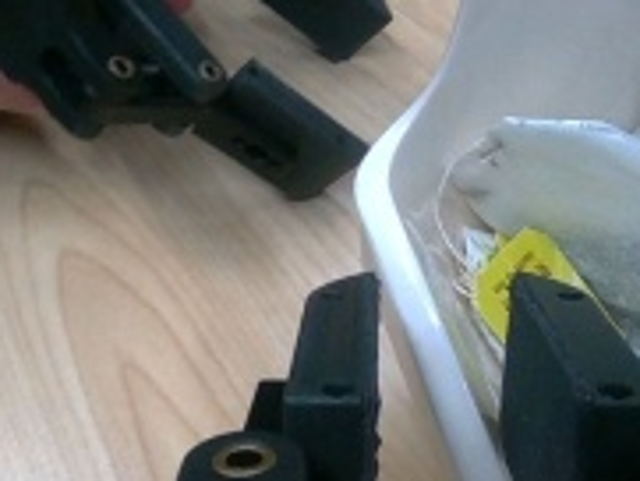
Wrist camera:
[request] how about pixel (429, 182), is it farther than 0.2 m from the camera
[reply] No.
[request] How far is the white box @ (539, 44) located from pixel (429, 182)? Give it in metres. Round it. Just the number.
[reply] 0.03
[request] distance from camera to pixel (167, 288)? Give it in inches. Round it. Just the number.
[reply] 8
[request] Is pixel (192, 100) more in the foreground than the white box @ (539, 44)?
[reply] No.
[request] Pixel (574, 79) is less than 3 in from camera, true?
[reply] No.
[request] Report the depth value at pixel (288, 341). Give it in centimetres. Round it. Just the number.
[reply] 18
